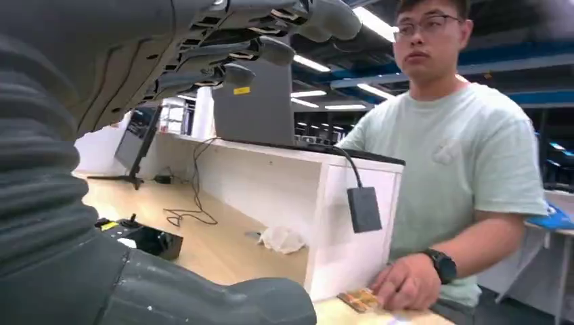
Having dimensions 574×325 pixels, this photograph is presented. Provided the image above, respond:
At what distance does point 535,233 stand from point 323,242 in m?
2.527

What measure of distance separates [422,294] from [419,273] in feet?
0.111

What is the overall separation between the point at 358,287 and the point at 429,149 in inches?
15.08

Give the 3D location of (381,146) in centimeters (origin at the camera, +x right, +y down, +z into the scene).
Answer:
(27.1, -5.1, 83.5)

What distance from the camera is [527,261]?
2.206 m

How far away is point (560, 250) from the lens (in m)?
2.081

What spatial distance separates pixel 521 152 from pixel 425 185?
7.92 inches

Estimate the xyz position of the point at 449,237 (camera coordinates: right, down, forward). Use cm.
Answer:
(38.9, 17.5, 69.6)

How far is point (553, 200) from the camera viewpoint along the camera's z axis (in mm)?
2282

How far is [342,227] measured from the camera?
49.1cm

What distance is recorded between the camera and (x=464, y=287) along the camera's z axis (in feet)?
2.228

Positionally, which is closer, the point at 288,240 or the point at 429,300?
the point at 429,300

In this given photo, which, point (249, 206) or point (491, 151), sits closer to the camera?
point (491, 151)

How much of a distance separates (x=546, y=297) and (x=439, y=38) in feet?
8.094

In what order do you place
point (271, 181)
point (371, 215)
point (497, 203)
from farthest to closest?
point (271, 181) > point (497, 203) > point (371, 215)

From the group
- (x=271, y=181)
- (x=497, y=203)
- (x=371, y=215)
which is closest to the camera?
(x=371, y=215)

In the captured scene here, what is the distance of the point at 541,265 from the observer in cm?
215.6

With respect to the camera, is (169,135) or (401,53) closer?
(401,53)

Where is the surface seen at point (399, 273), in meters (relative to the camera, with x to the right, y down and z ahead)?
(0.200, 0.194, 0.518)

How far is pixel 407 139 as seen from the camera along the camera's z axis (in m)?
0.769

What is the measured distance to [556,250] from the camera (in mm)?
2097

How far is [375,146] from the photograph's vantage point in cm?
85.9

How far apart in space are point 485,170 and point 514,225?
0.124 m
